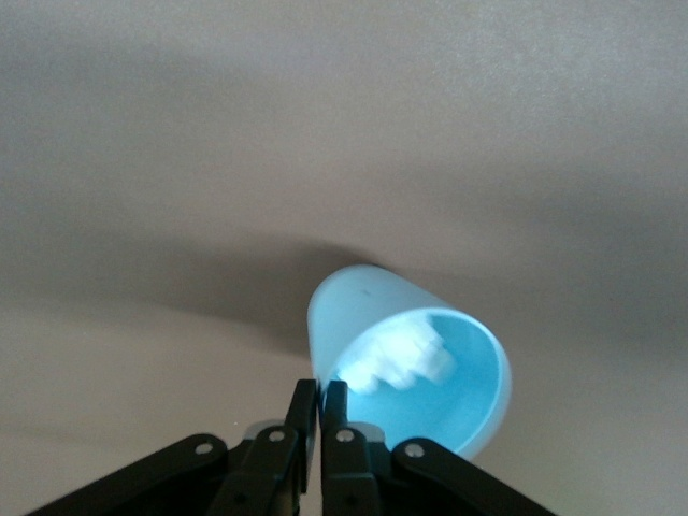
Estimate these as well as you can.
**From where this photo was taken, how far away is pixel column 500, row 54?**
187 millimeters

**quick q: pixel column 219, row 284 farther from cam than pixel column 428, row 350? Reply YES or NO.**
YES

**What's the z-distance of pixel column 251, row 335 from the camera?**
246 millimeters

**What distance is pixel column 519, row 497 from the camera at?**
95 millimeters

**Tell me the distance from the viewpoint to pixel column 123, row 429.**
275 millimeters

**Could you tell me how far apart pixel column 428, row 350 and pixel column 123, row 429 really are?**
216 millimeters

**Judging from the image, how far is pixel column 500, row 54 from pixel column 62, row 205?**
226 millimeters

